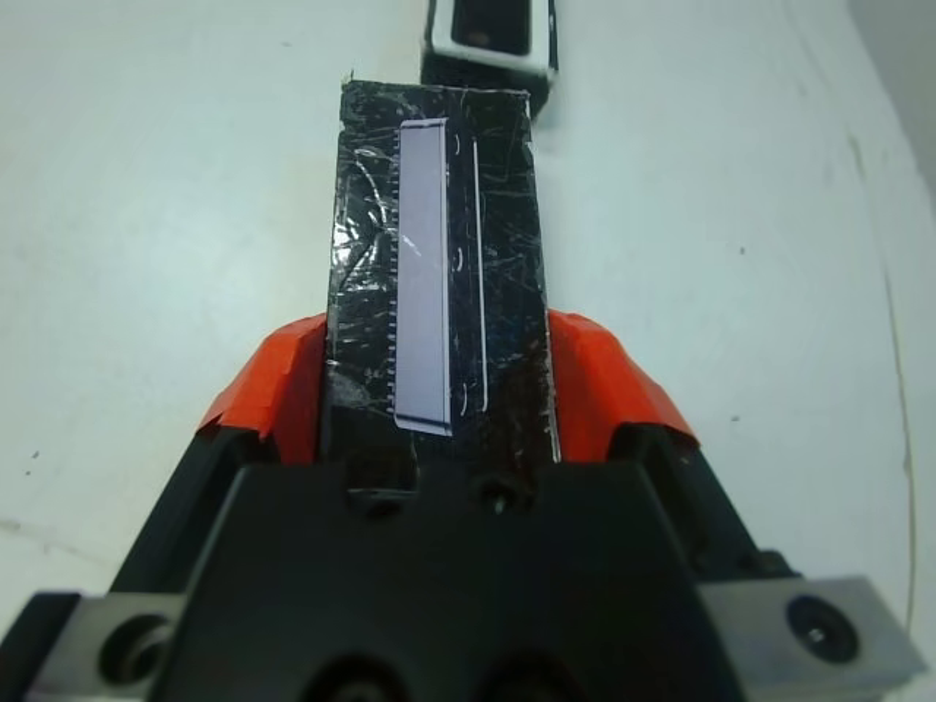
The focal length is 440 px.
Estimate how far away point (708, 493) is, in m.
0.068
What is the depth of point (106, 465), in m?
0.111
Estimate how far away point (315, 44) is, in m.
0.174
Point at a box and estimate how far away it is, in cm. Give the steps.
Pixel: (440, 376)
Endpoints: (331, 270), (543, 284)
Apparent size = √((543 − 331)² + (284 − 270)²) = 212 px
Physical size ≈ 5.7 cm
Depth = focal length × physical size ÷ apparent size = 440 × 5.7 ÷ 212 = 11.8 cm
